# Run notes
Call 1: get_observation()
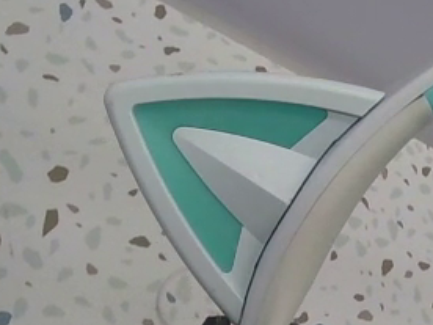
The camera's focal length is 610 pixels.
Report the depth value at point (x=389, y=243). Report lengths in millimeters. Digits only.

687

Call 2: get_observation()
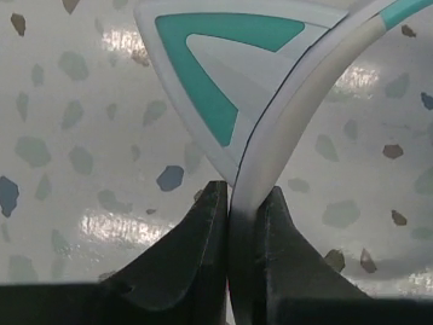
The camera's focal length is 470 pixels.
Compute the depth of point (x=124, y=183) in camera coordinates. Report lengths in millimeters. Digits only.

258

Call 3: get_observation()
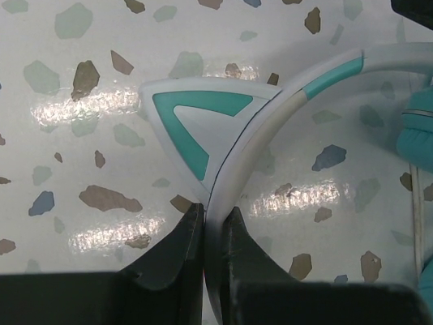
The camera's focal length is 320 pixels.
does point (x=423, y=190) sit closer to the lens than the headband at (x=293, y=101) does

no

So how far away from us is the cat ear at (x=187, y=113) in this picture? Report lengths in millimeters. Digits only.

119

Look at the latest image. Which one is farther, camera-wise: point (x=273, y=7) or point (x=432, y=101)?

point (x=273, y=7)

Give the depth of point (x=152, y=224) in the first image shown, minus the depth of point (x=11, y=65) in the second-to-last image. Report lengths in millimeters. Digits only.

310

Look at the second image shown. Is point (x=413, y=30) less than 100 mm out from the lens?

no

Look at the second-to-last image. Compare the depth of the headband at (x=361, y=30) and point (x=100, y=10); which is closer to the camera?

headband at (x=361, y=30)

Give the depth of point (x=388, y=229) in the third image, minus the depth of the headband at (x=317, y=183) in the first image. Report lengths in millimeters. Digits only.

50

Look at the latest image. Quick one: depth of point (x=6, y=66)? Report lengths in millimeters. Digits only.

155

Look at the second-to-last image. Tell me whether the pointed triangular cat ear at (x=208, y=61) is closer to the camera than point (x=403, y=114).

yes

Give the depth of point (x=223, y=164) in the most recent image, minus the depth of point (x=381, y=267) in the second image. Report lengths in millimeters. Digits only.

-126

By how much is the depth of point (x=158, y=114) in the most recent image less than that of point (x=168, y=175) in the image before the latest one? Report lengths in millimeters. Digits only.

136

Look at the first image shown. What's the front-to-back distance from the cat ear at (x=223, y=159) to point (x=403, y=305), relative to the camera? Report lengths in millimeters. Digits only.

534

